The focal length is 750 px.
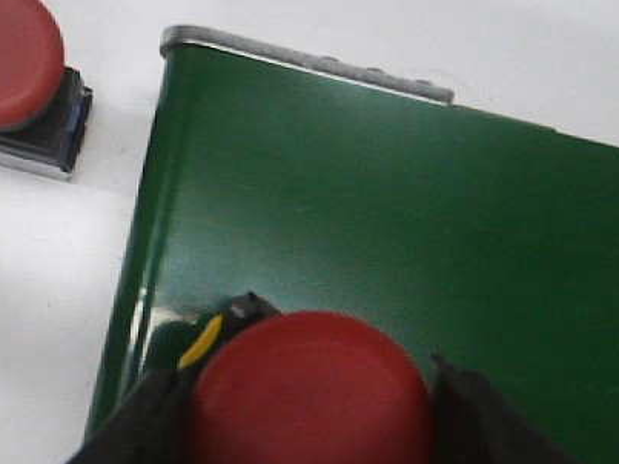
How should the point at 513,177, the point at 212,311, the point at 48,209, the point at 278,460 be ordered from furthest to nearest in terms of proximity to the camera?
the point at 48,209
the point at 513,177
the point at 212,311
the point at 278,460

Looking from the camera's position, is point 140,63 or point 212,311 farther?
point 140,63

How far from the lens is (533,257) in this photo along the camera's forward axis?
0.21m

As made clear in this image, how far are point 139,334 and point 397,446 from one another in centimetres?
9.4

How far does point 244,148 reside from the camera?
201 mm

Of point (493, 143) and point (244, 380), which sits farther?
point (493, 143)

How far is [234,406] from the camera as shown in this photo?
114mm

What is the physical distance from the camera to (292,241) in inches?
7.85

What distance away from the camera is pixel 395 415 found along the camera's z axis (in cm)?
11.6

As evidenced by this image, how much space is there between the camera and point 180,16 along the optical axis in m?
0.28

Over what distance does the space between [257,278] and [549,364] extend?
3.30 inches

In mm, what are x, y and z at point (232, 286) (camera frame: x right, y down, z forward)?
(-20, 14, 195)

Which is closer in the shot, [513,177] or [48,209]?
[513,177]

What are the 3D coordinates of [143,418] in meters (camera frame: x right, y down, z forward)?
(-0.022, 0.025, 0.101)

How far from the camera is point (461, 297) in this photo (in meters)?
0.21

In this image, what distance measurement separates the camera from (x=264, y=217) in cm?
19.9

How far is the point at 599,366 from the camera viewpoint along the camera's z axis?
0.689ft

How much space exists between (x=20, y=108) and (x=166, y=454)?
118mm

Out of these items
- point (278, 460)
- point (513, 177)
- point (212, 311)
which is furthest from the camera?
point (513, 177)

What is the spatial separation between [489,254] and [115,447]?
14.0cm

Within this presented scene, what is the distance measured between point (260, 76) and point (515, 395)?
0.11 metres

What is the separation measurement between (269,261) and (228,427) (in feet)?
0.29

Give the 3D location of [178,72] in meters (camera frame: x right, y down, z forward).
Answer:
(-0.035, -0.042, 0.202)
